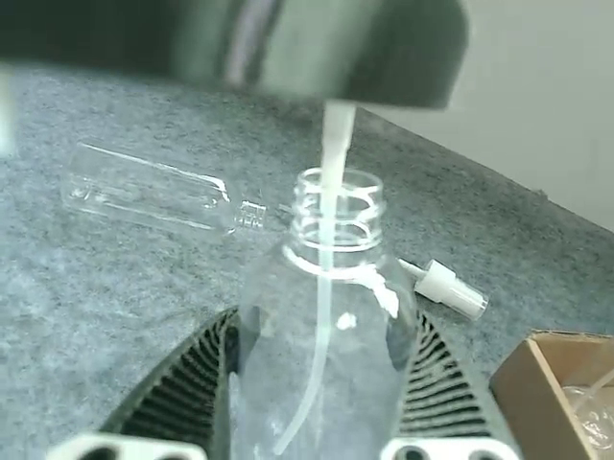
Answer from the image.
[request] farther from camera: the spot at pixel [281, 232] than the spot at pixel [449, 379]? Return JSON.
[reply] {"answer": true}
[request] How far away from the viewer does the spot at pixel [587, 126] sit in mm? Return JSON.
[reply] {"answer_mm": 371}
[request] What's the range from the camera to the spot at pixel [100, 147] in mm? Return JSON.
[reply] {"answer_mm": 308}
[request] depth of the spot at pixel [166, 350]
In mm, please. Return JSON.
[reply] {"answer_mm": 206}
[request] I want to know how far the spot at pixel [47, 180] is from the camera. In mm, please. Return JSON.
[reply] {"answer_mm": 271}
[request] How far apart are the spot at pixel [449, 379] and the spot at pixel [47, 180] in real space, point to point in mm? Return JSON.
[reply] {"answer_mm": 273}
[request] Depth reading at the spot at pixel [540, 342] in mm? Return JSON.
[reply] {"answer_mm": 217}
